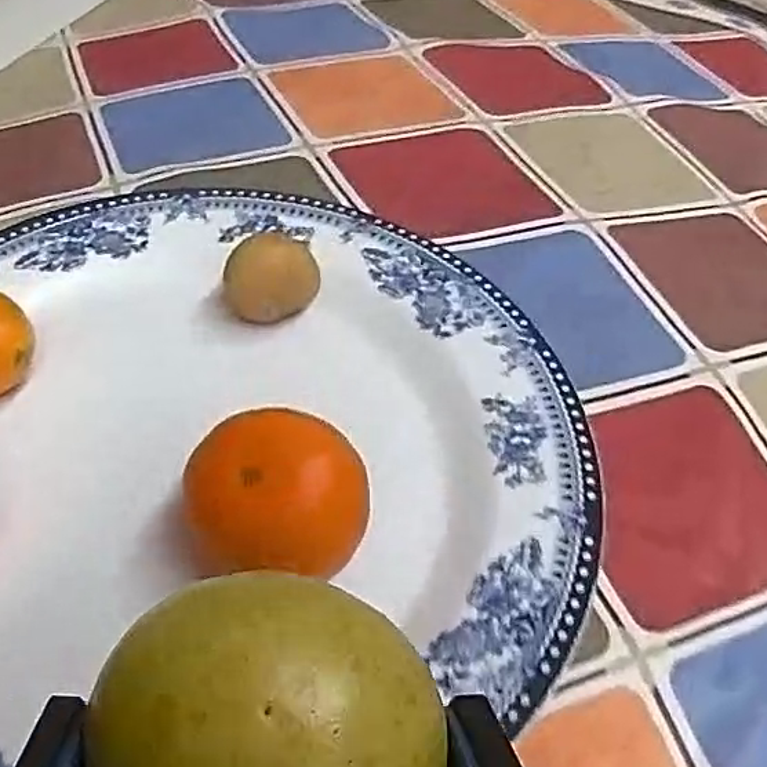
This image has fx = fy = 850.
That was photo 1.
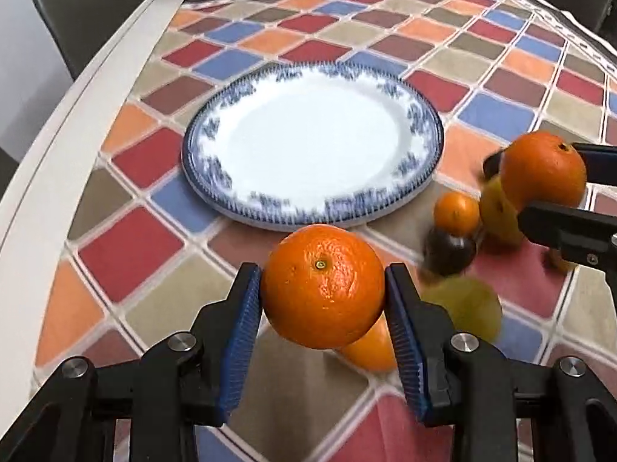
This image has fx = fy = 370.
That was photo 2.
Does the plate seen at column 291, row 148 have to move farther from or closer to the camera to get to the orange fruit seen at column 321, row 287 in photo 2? closer
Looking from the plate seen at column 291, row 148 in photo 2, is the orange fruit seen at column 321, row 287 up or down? down
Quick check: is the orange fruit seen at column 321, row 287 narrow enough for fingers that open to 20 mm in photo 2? nope
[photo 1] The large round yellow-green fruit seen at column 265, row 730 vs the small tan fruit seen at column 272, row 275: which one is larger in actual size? the large round yellow-green fruit
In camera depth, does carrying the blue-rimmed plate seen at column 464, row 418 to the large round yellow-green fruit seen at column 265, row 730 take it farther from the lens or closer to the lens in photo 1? closer
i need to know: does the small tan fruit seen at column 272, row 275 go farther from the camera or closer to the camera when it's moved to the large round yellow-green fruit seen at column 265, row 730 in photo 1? closer
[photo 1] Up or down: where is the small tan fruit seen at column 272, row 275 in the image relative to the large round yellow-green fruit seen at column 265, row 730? up
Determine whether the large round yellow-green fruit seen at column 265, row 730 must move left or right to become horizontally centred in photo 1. right
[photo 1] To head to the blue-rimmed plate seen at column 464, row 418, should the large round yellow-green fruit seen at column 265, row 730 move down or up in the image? up
